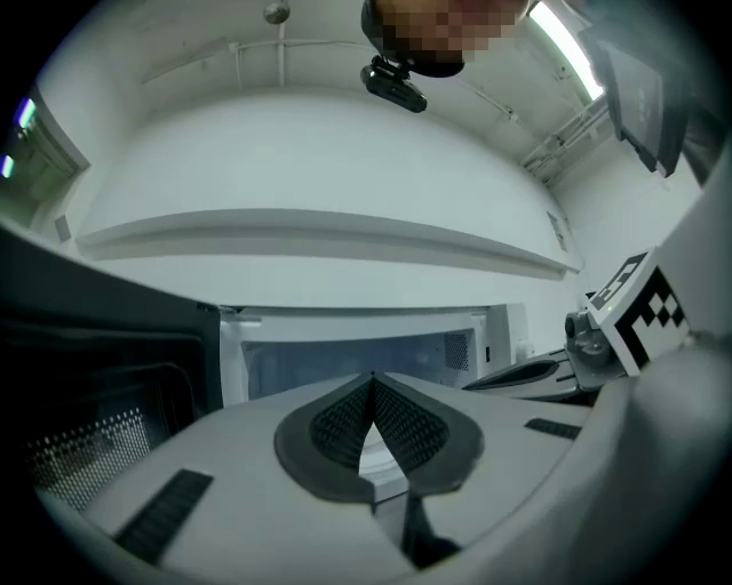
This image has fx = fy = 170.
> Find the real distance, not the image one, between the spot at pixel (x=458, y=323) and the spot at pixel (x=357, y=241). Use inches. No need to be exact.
27 inches
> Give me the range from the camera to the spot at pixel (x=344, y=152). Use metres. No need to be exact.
0.75 metres
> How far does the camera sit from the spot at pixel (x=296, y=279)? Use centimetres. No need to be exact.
70 centimetres
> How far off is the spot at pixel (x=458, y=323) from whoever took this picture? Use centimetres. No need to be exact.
21 centimetres
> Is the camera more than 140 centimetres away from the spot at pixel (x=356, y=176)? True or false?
False
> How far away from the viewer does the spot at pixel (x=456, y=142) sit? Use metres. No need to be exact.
1.08 metres
